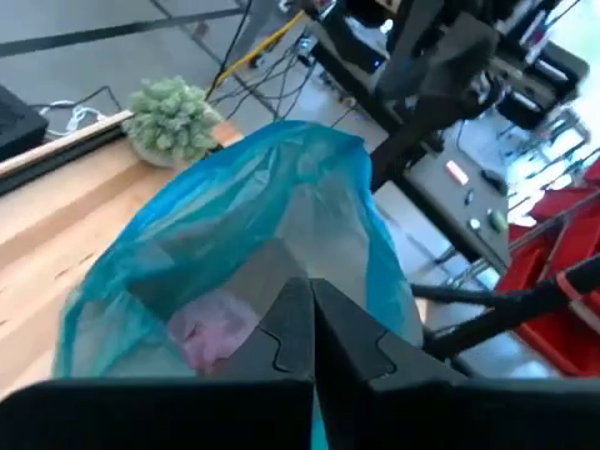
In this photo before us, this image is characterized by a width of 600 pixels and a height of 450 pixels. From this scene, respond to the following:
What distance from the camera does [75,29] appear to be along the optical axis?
6.689 feet

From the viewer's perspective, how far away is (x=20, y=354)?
410 millimetres

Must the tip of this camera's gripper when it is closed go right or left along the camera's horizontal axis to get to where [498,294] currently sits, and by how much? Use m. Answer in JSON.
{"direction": "right", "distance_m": 0.345}

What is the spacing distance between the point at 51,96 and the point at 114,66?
0.489 metres

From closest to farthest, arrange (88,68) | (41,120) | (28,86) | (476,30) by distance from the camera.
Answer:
(476,30) < (41,120) < (28,86) < (88,68)

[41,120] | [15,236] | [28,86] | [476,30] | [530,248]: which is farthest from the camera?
[530,248]

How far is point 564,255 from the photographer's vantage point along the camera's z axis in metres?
1.987

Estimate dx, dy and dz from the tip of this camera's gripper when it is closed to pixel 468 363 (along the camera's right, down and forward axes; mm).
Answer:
(360, 280, 782)

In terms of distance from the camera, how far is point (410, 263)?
9.057 ft

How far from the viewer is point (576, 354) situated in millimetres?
2095

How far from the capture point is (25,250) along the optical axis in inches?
18.70

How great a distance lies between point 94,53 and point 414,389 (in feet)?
7.962

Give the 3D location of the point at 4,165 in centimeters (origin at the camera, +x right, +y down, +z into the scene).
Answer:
(-38.9, -7.8, 50.8)

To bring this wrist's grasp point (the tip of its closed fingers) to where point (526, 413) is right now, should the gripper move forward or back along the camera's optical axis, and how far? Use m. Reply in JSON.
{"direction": "back", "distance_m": 0.073}

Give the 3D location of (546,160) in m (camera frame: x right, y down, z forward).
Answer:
(1.811, -0.472, 3.056)

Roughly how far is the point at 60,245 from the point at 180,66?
224.7 cm

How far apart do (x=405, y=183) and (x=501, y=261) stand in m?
0.308

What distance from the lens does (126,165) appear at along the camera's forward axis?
65.7 cm

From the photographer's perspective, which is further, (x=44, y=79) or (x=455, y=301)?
(x=44, y=79)

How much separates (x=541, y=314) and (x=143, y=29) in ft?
8.570

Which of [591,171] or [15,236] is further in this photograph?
[591,171]

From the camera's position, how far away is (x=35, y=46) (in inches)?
70.43

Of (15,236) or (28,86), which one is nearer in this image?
(15,236)

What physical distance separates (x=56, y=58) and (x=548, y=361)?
2.842 meters

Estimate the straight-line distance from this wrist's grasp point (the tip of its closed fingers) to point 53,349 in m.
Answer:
0.439

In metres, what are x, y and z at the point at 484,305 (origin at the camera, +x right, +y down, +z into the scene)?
(0.328, 0.144, 0.735)

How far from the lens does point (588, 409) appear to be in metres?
0.037
